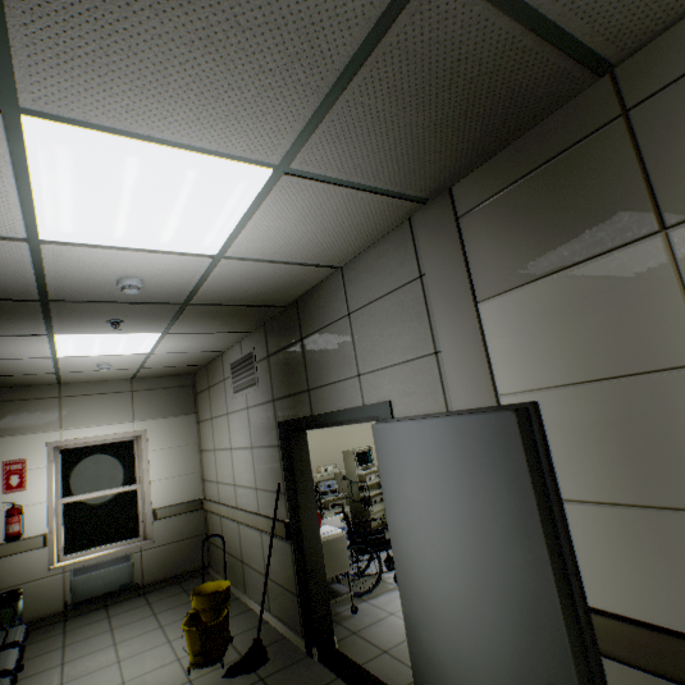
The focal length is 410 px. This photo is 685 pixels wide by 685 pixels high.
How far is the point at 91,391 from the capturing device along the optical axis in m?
6.41

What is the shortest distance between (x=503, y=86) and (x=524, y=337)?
1.08m

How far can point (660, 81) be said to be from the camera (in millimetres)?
1533

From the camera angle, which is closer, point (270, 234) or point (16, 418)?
point (270, 234)

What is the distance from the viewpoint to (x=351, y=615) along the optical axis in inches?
179

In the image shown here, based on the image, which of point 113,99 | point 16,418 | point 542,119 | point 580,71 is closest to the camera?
point 113,99

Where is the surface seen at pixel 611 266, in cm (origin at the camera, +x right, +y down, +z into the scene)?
(109, -31, 168)

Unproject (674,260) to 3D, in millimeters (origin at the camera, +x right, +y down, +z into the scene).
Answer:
(1201, -298, 1515)

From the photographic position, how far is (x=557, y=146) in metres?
1.85

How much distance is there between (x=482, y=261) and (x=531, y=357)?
570mm

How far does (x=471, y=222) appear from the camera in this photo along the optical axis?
2239mm

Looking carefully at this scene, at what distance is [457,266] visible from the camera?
229cm

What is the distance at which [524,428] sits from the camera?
5.00 ft

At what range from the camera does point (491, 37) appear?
4.58 feet

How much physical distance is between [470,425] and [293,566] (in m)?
3.21

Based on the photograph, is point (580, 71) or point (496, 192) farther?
point (496, 192)

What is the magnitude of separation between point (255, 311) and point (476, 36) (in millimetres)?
3091

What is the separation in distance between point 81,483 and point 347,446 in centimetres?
481

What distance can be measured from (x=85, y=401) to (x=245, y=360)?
10.3 ft

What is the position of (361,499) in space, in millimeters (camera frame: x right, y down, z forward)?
(368, 3096, 8090)

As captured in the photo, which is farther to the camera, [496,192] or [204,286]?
[204,286]

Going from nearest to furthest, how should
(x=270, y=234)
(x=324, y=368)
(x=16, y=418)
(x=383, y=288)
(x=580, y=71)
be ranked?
(x=580, y=71) → (x=270, y=234) → (x=383, y=288) → (x=324, y=368) → (x=16, y=418)

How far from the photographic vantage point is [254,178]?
1.94 metres
